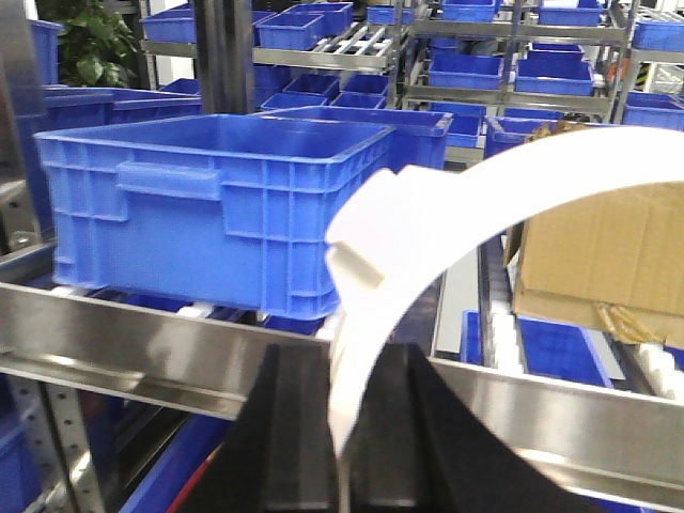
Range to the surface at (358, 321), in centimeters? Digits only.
10.0

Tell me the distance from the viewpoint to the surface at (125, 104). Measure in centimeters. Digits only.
105.1

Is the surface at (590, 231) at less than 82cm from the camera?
Yes

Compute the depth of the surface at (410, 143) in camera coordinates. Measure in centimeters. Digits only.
95.9

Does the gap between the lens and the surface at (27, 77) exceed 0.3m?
Yes

